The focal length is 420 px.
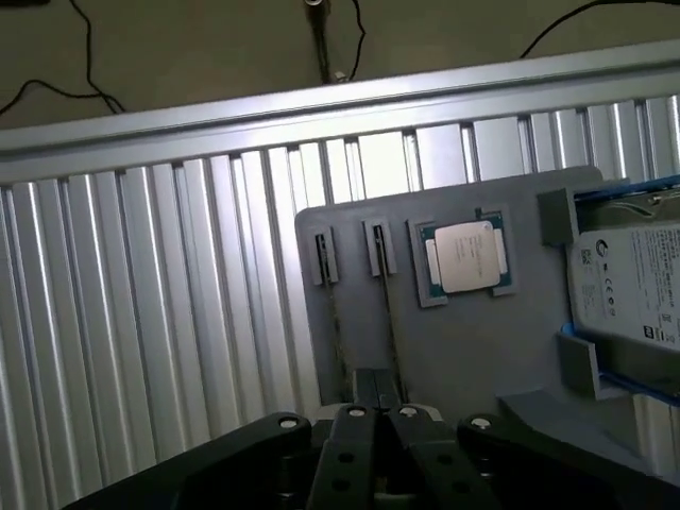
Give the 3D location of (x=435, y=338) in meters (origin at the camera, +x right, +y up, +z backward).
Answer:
(0.064, -0.052, -0.277)

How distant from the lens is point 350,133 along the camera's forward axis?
0.938 ft

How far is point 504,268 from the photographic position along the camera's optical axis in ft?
0.869

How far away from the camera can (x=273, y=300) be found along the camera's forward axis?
287mm

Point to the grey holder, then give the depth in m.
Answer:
[479,352], 0.277 m

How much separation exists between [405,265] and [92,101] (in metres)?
1.145

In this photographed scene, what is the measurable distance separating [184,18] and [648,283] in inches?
48.19

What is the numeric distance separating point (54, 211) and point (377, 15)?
40.28 inches

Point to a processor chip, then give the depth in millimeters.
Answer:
[463, 256], 263 millimeters

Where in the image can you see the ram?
(390, 319)

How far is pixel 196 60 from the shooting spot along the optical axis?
107.9 centimetres

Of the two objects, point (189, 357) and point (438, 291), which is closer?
point (438, 291)

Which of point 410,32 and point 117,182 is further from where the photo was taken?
point 410,32

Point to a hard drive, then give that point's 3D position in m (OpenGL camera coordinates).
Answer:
[633, 282], at (0.150, -0.011, -0.210)

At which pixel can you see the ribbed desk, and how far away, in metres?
(159,319), 0.288 metres

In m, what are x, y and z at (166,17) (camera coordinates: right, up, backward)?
(-0.453, 0.635, -1.083)

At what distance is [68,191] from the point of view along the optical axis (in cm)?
29.0

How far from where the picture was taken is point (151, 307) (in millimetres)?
288

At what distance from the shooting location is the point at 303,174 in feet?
0.944

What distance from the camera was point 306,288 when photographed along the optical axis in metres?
0.282

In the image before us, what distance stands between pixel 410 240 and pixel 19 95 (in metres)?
1.282
